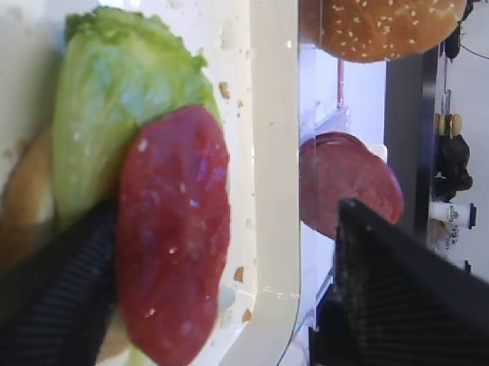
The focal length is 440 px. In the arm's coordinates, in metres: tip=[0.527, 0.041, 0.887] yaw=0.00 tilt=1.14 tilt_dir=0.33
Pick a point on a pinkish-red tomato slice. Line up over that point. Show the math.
Pinkish-red tomato slice: pixel (176, 232)
Spot straight below the gripper: (191, 225)
Gap right in the picture ≈ -0.006 m
Gap up in the picture ≈ 0.000 m
Picture right, in the arm's axes = (cos(yaw), sin(yaw)) = (cos(0.00), sin(0.00)) = (1.000, 0.000)
Picture up, in the arm's axes = (-sin(yaw), cos(yaw)) = (0.000, 1.000)
Move = gap right * picture right + gap up * picture up = -0.006 * (1.000, 0.000) + 0.000 * (0.000, 1.000) = (-0.006, 0.000) m
Goal = tip + move = (0.527, 0.041) + (-0.006, 0.000) = (0.521, 0.041) m
Distance to move = sqrt((-0.006)^2 + 0.000^2) = 0.006 m
Already lined up (within 0.02 m)? 0.006 < 0.02, so yes
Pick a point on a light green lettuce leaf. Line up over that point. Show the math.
Light green lettuce leaf: pixel (118, 105)
Spot straight below the gripper: (191, 225)
Gap right in the picture ≈ -0.018 m
Gap up in the picture ≈ 0.035 m
Picture right, in the arm's axes = (cos(yaw), sin(yaw)) = (cos(0.00), sin(0.00)) = (1.000, 0.000)
Picture up, in the arm's axes = (-sin(yaw), cos(yaw)) = (0.000, 1.000)
Move = gap right * picture right + gap up * picture up = -0.018 * (1.000, 0.000) + 0.035 * (0.000, 1.000) = (-0.018, 0.035) m
Goal = tip + move = (0.527, 0.041) + (-0.018, 0.035) = (0.509, 0.076) m
Distance to move = sqrt((-0.018)^2 + 0.035^2) = 0.039 m
Already lined up (within 0.02 m)? 0.039 >= 0.02, so no
